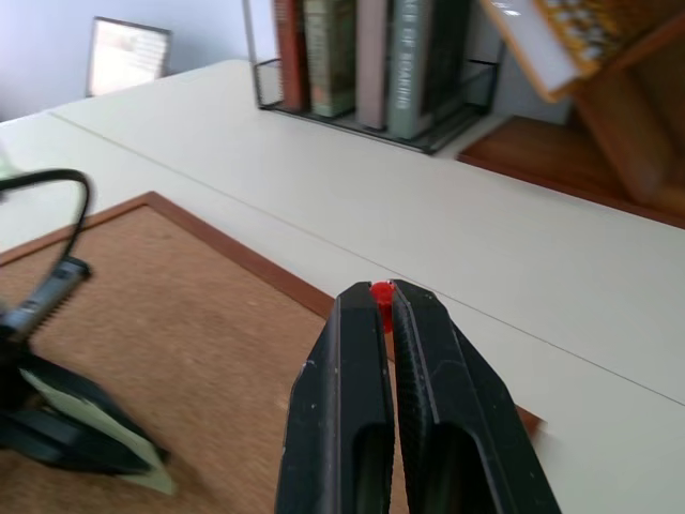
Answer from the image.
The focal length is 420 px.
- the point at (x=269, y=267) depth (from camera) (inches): 12.8
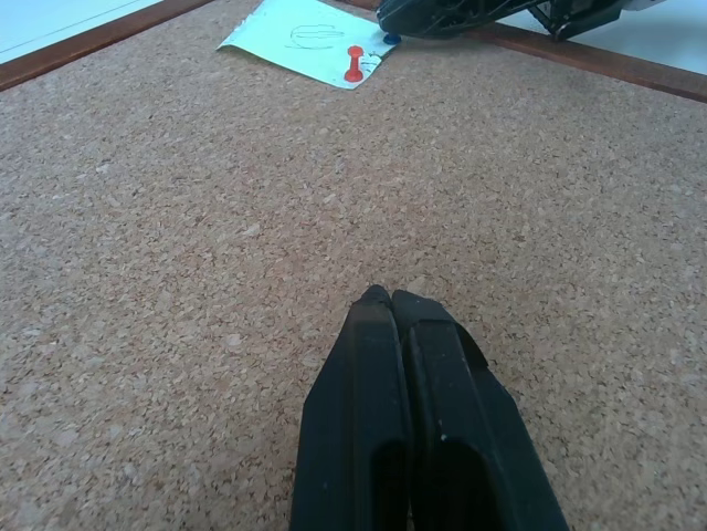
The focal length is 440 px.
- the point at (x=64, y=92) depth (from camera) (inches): 6.9
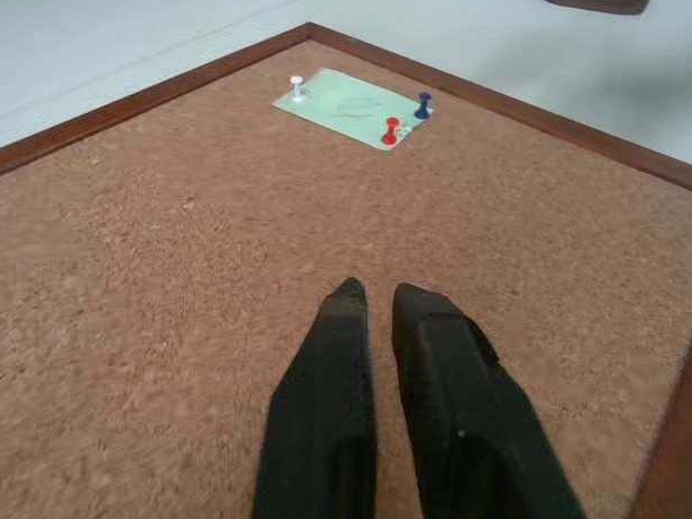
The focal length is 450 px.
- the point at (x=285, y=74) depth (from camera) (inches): 10.7
